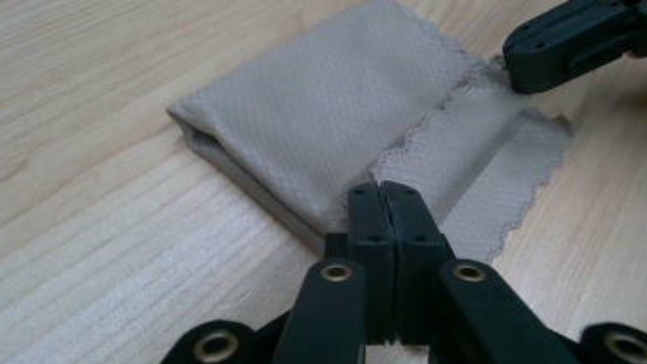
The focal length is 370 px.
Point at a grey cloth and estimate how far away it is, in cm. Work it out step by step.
Pixel: (366, 102)
Opposite edges: (276, 48), (503, 234)
Span in the image = √((503 - 276)² + (234 - 48)²) = 293 px
Real span ≈ 11.8 cm
Depth = focal length · real span / span in the image = 370 · 11.8 / 293 = 14.9 cm
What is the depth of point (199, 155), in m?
0.13
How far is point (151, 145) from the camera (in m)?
0.14
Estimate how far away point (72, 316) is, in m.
0.11
